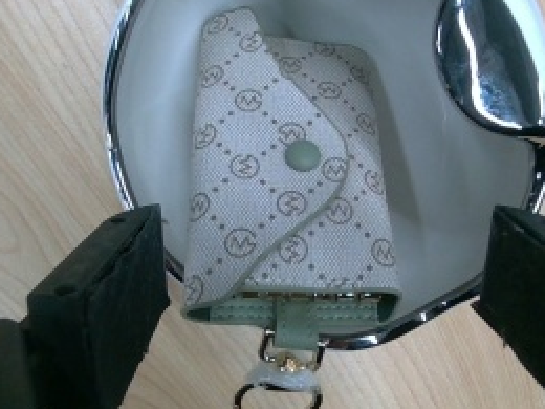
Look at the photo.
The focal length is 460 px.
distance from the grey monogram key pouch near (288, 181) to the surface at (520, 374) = 22 cm
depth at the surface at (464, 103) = 11 cm
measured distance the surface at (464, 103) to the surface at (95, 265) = 9 cm
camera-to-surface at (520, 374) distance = 26 cm
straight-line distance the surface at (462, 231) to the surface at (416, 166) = 3 cm
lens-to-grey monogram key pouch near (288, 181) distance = 13 cm
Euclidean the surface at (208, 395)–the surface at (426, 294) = 13 cm
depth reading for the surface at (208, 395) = 22 cm
